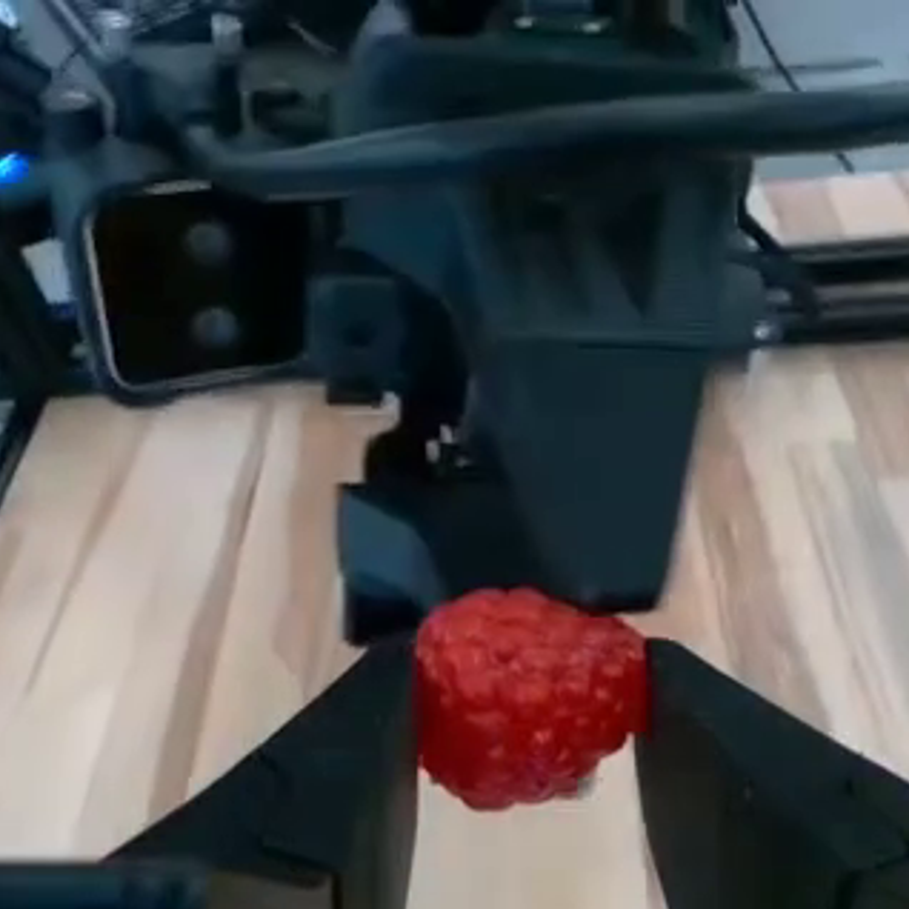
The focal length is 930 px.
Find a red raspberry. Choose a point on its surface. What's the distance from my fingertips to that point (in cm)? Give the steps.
Where the fingertips would meet: pixel (534, 673), depth ≈ 10.9 cm
Red raspberry: pixel (533, 684), depth ≈ 9.0 cm
Ahead = object depth − fingertip depth = 9.0 − 10.9 = -1.9 cm
Right of the fingertips ≈ -0.2 cm
Down from the fingertips ≈ -0.2 cm
Total distance = √(ahead² + right² + down²) = √((-1.9)² + (-0.2)² + (-0.2)²) = 1.9 cm
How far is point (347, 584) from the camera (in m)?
0.19
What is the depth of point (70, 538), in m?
0.47
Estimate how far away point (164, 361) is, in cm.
17.8
